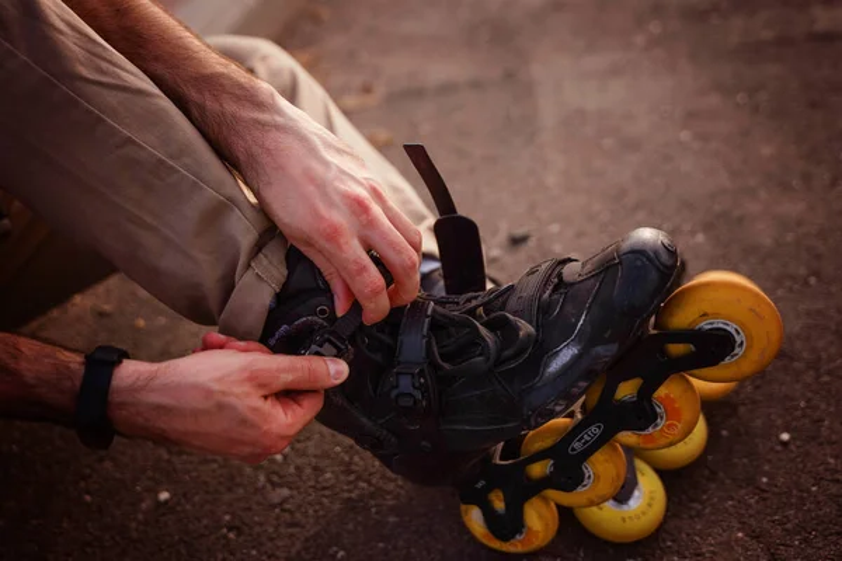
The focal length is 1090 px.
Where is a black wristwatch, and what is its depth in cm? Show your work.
Position in the image: (97, 397)
Endpoints: (90, 446), (104, 345)
Span in the image = sqrt((104 - 90)^2 + (446 - 345)^2) = 102 px
Actual span ≈ 6.4 cm
Distance = focal length * actual span / span in the image = 1090 * 6.4 / 102 = 68.4 cm
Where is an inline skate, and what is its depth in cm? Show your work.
Position in the image: (531, 376)
Endpoints: (274, 351), (771, 359)
Span in the image = sqrt((771 - 274)^2 + (359 - 351)^2) = 497 px
Actual span ≈ 33.3 cm
Distance = focal length * actual span / span in the image = 1090 * 33.3 / 497 = 73.0 cm
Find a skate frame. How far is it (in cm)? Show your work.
Position in the image: (592, 425)
Endpoints: (483, 515), (716, 330)
Span in the image = sqrt((716 - 483)^2 + (515 - 330)^2) = 298 px
Actual span ≈ 20.0 cm
Distance = focal length * actual span / span in the image = 1090 * 20.0 / 298 = 73.2 cm
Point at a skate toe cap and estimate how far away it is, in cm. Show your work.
Position in the image: (644, 269)
Endpoints: (632, 314), (656, 229)
Span in the image = sqrt((656 - 632)^2 + (314 - 229)^2) = 88 px
Actual span ≈ 5.6 cm
Distance = focal length * actual span / span in the image = 1090 * 5.6 / 88 = 69.4 cm
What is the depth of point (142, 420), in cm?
69.3
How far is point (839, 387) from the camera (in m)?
0.848
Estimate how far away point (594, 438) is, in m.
0.737
